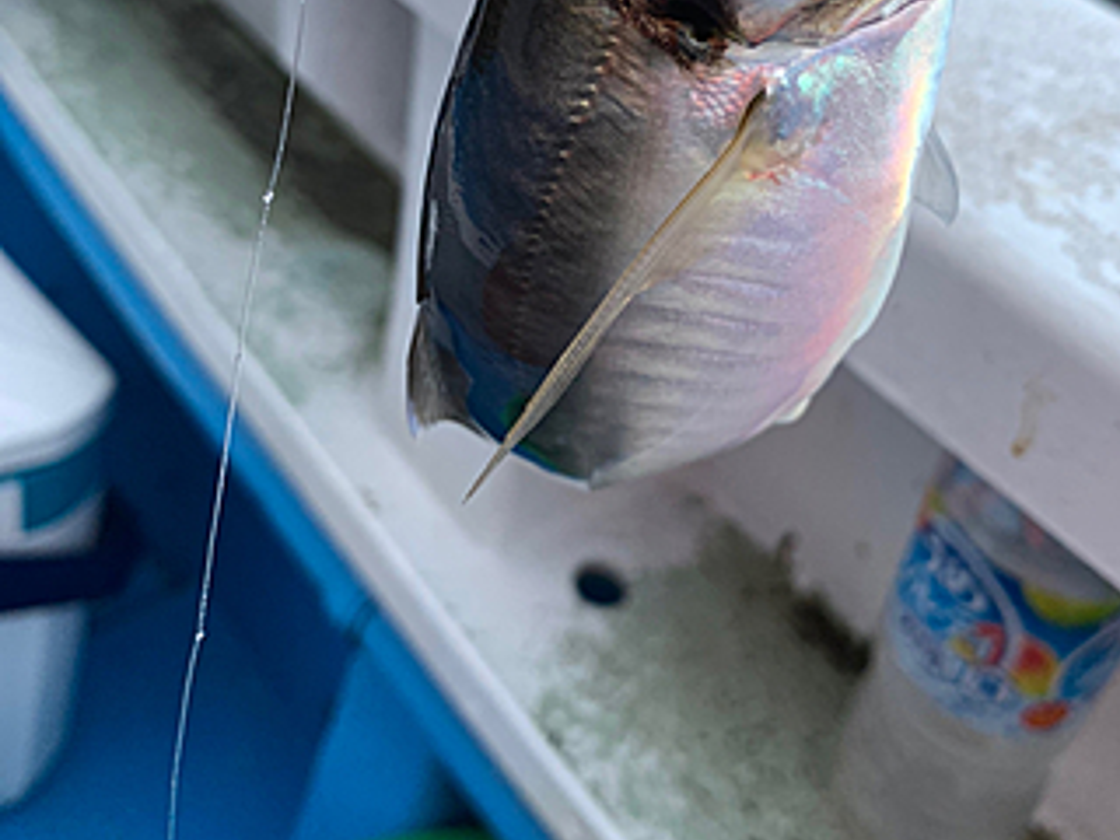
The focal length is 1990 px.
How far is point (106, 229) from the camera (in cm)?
75.3
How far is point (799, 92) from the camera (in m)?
0.33
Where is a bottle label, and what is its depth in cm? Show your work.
Position in the image: (999, 635)
Endpoints: (901, 568), (1093, 698)
Apparent span = √((1093 - 901)² + (698 - 568)²) = 232 px
Real span ≈ 6.1 cm
Depth = focal length · real span / apparent span = 1990 · 6.1 / 232 = 52.3 cm
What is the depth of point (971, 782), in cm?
54.8
